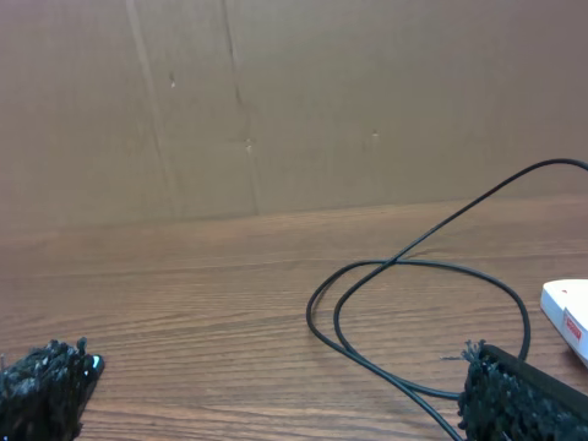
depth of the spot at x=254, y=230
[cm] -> 60.1 cm
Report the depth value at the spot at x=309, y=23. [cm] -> 53.7 cm
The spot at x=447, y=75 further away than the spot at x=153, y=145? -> no
